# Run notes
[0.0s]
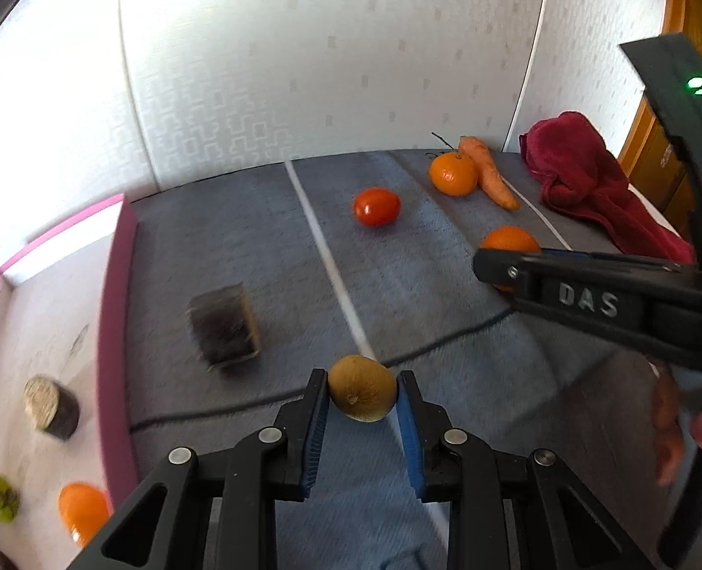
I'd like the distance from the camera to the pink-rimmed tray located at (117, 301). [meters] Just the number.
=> 0.136
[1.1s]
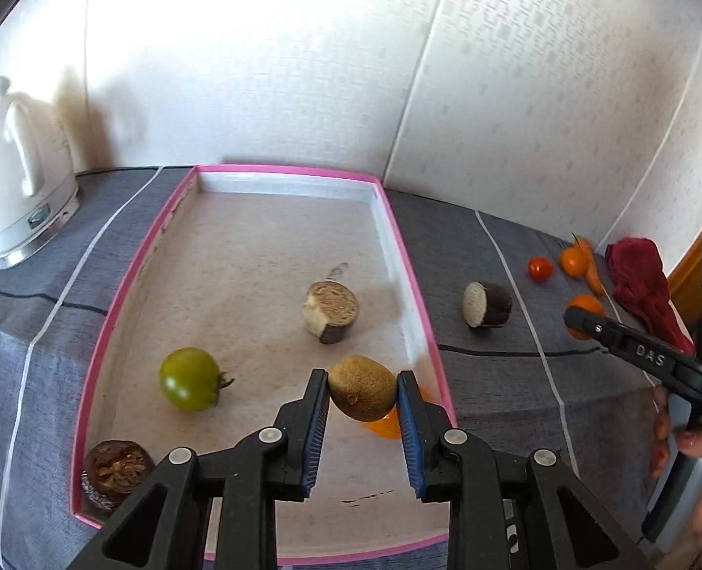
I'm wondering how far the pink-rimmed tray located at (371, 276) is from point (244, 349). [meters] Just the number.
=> 0.112
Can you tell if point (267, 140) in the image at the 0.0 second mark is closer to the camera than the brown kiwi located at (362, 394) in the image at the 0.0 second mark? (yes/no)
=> No.
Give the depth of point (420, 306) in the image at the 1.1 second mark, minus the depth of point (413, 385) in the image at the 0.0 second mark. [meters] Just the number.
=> 0.081
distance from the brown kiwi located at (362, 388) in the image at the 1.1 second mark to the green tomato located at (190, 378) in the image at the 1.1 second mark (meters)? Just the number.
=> 0.083
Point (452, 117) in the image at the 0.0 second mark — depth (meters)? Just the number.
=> 0.272
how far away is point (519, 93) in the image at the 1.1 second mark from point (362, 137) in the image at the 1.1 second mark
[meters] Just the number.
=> 0.186
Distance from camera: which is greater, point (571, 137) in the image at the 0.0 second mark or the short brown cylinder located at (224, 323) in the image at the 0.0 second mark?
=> point (571, 137) in the image at the 0.0 second mark
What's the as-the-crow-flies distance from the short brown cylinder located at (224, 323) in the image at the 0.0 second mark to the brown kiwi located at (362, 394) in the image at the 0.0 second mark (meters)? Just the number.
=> 0.062
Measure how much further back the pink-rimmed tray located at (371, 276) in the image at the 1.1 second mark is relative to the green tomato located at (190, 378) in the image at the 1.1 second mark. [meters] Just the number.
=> 0.110
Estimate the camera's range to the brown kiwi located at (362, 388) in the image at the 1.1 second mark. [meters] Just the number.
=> 0.104
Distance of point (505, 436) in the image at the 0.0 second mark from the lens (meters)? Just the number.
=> 0.113
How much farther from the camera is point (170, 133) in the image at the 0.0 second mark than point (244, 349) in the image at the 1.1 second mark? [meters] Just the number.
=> 0.027
